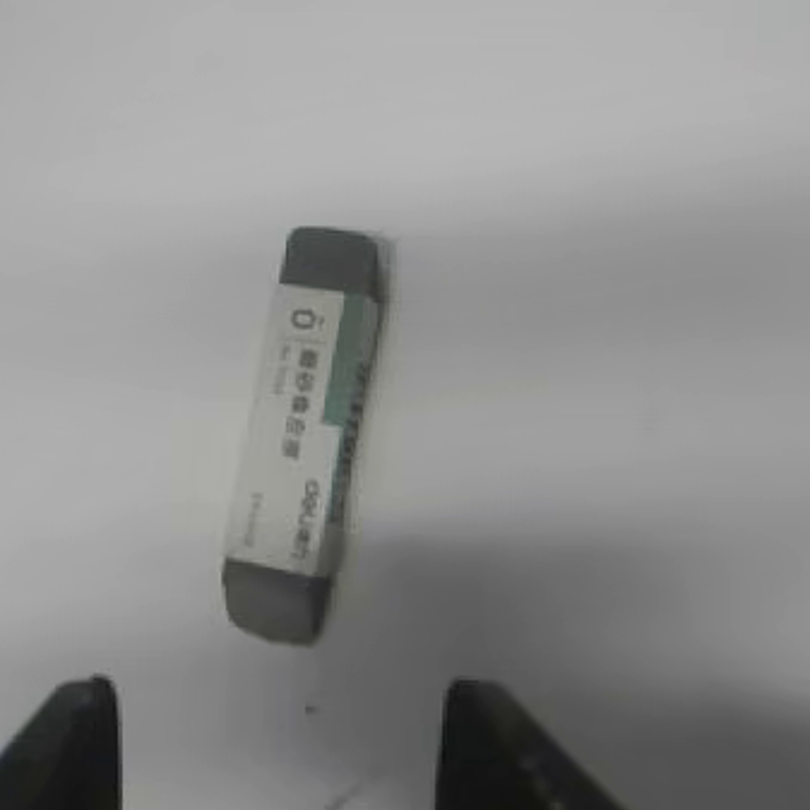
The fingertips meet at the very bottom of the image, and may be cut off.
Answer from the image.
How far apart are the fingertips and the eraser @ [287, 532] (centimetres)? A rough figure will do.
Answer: 7 centimeters
